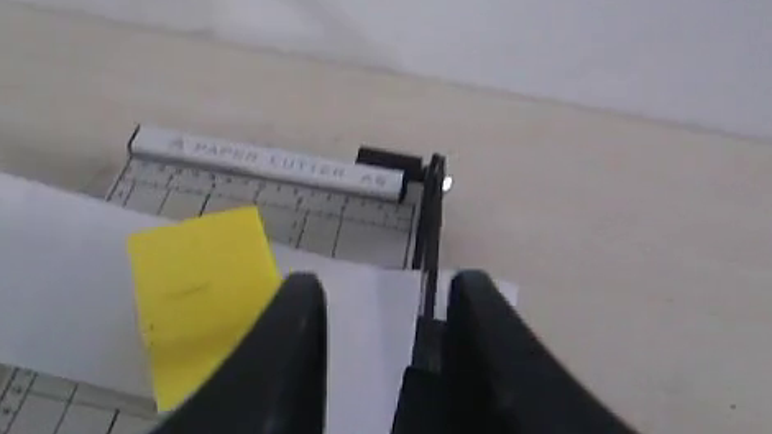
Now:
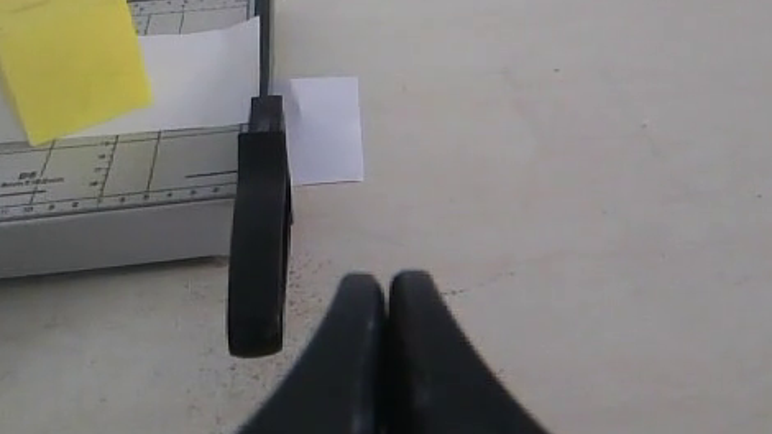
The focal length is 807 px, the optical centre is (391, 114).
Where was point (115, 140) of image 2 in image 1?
hidden
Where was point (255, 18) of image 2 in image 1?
[416, 270]
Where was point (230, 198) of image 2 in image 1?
out of view
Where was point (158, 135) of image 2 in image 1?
out of view
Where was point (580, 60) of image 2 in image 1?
[758, 394]
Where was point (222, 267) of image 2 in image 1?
out of view
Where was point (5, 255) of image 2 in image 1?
out of view
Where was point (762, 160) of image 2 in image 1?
out of view
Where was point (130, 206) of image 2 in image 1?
out of view
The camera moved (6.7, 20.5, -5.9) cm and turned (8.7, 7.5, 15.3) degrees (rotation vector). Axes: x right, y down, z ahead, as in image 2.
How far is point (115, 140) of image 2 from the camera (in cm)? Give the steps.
Match in image 1: hidden, so can't triangulate
Depth ≈ 39.5 cm
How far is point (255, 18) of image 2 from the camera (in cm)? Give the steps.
Match in image 1: (416, 270)
Lens distortion: small
With the camera's turn undone = (416, 270) rotated by (-8.7, -7.5, -15.3) degrees = (369, 402)
Shift in y = 402 − 18 = 384 px
Pixels from centre = 402 − 114 = 288 px
Depth = (focal length × move down − pixels from centre × move ahead) ÷ shift = (807 × 20.5 − 288 × (-5.9)) ÷ 384 = (16543.5 − (-1699.2)) ÷ 384 = 18242.7 ÷ 384 = 47.5 cm
